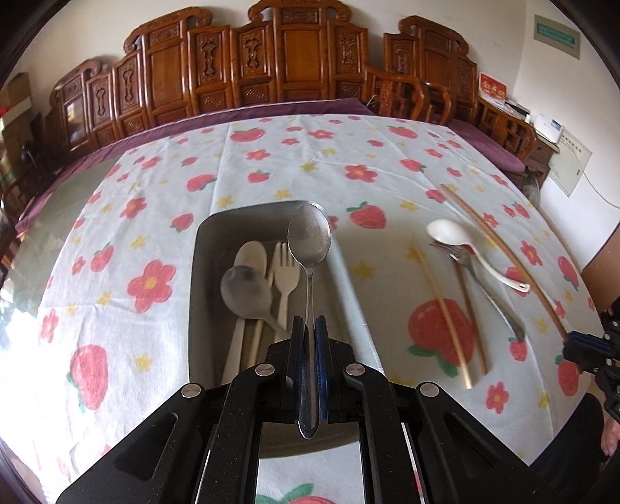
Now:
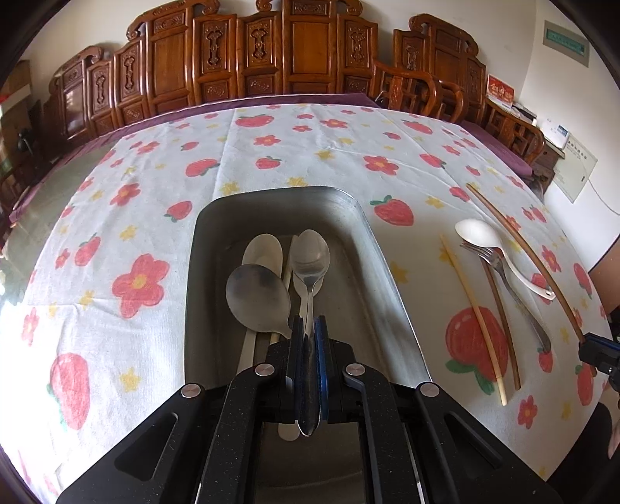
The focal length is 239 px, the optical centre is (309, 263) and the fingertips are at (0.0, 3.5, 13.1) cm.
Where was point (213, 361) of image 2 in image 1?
[210, 341]
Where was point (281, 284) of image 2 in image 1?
[264, 281]
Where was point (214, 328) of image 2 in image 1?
[212, 318]
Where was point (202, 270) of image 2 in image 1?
[202, 272]
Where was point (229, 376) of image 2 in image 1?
[224, 357]
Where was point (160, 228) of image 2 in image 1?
[167, 238]
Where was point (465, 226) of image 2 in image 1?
[436, 226]
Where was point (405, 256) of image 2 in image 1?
[373, 255]
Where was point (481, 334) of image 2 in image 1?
[444, 323]
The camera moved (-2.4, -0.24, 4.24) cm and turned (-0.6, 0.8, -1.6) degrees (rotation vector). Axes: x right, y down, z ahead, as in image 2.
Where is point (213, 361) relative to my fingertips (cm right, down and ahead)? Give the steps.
Match in image 1: (210, 341)
Lens distortion: large, but it has little effect on this depth
With the camera's turn undone = (210, 341) rotated by (0.6, -0.8, 1.6) degrees = (204, 336)
Shift in y = 336 - 361 = -25 px
Pixels from centre = 336 - 263 = 73 px
Depth = (focal length * move down - pixels from centre * move ahead) / shift = (239 * (-0.24) - 73 * 4.24) / (-25) = (-57.36 - 309.52) / (-25) = -366.88 / (-25) = 14.7 cm
Right of the camera ≈ -6.7 cm
Down from the camera ≈ 6.8 cm
From the fingertips = (right, down, depth) - fingertips = (-6.7, 6.8, 14.7) - (0.0, 3.5, 13.1) = (-6.7, 3.3, 1.6) cm
Would the fingertips close on that exact spot? no
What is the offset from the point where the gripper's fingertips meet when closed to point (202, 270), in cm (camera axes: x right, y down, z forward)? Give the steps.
Match in image 1: (202, 272)
Lens distortion: small
With the camera's turn undone = (202, 272) rotated by (0.6, -0.8, 1.6) degrees = (198, 266)
Shift in x = 198 - 202 = -4 px, too small to triangulate
Depth by eye ≈ 15.4 cm
Right of the camera ≈ -7.4 cm
Down from the camera ≈ 0.4 cm
From the fingertips = (right, down, depth) - fingertips = (-7.4, 0.4, 15.4) - (0.0, 3.5, 13.1) = (-7.4, -3.1, 2.3) cm
Would the fingertips close on that exact spot? no
